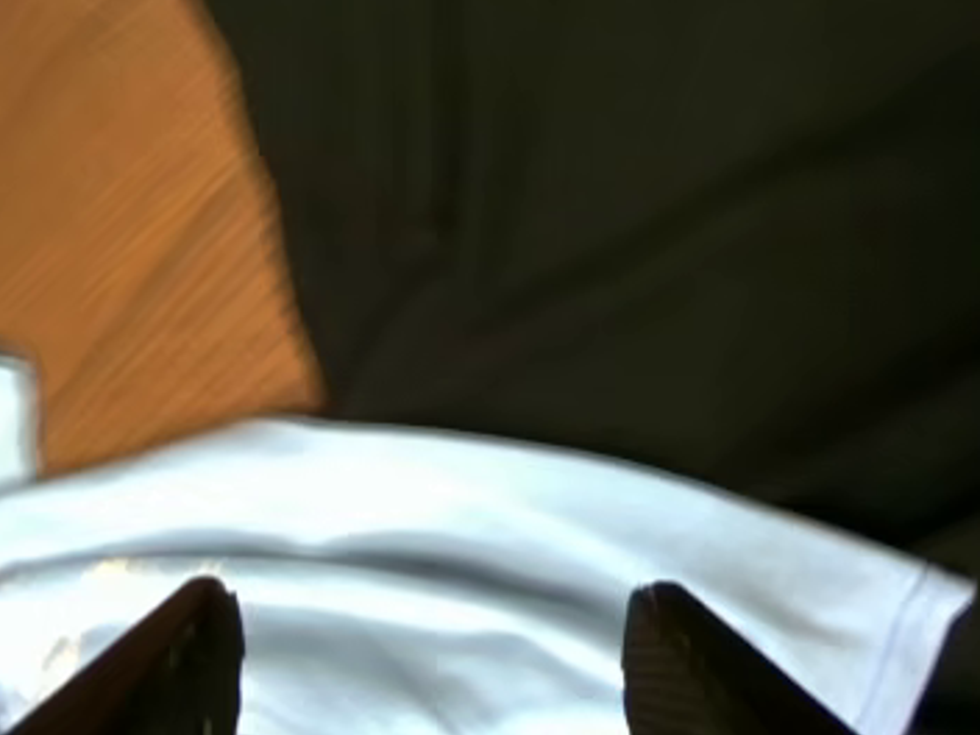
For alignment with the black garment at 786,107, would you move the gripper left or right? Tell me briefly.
The black garment at 786,107? right.
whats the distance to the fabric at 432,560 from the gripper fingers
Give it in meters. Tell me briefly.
Close to 0.31 m.
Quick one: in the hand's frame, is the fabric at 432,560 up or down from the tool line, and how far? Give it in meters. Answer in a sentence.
You'd move 0.20 m down.
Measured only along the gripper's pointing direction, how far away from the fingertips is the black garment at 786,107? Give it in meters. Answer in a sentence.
It's 0.23 m.
